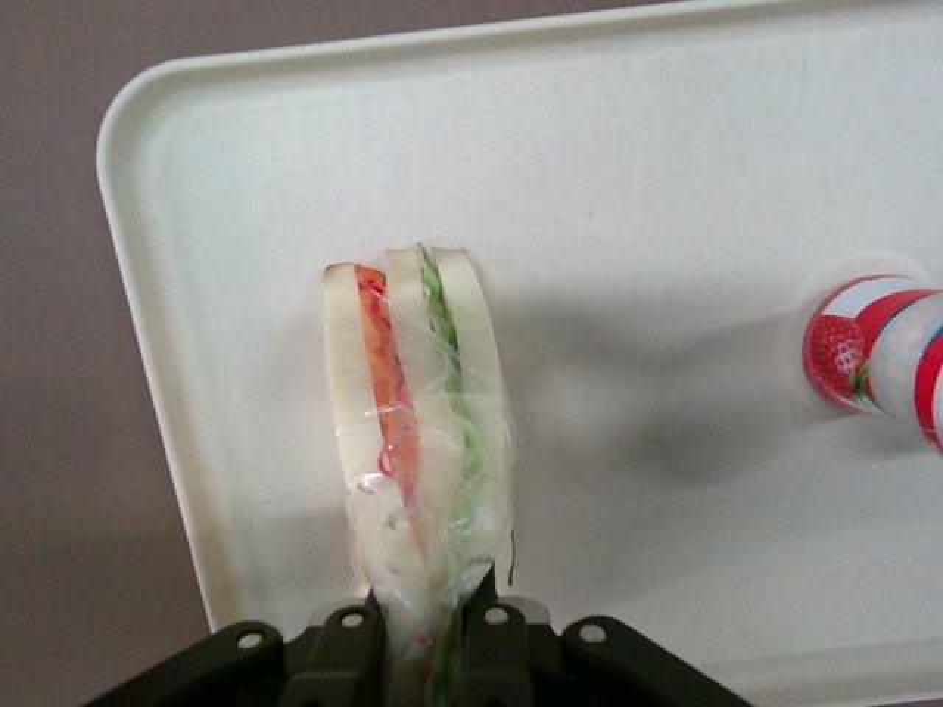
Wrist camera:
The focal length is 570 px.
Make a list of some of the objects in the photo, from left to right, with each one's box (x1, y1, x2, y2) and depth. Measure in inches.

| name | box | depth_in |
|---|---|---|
| white tray | [99, 0, 943, 706] | 7.6 |
| red and white bottle | [803, 275, 943, 451] | 6.9 |

